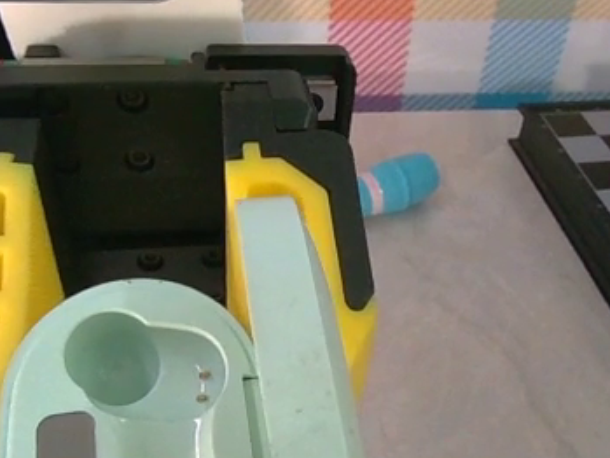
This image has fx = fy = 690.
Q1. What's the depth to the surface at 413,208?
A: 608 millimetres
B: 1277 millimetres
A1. A

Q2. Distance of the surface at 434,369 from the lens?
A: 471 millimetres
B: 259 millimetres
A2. A

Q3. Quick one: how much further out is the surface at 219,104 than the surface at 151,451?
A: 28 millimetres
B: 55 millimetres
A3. B

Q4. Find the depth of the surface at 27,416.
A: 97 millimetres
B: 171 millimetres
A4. A

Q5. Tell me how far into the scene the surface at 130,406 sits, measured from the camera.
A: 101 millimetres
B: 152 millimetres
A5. A

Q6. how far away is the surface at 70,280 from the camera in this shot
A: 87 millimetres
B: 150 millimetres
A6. B

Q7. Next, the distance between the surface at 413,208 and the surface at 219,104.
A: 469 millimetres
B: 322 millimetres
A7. A

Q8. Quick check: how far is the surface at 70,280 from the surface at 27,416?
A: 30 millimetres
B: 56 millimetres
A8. B

